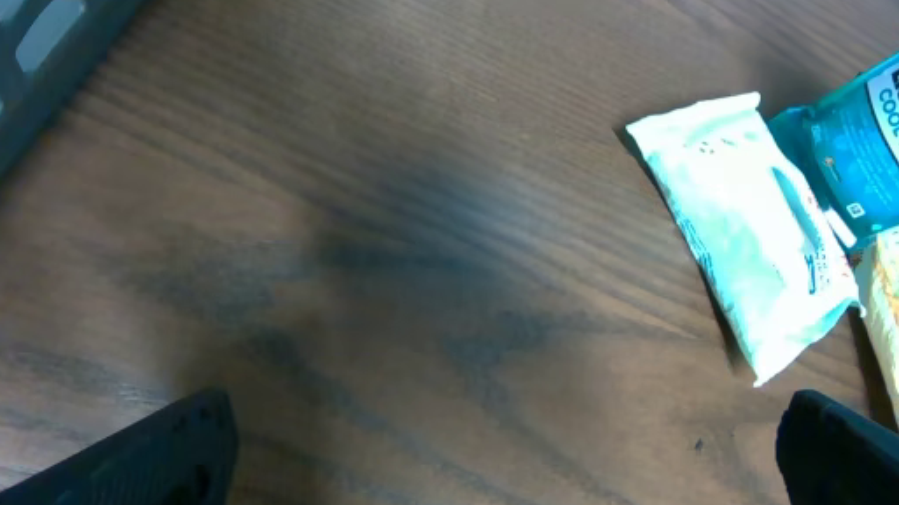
Sorting the image centre and the white wipes pack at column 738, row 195 by x ascending, which comes first, the object or the centre?
(1) the centre
(2) the object

(1) the centre

If you faced the camera, which of your ears, right or left, would be farther from the white wipes pack?
(1) left
(2) right

(2) right

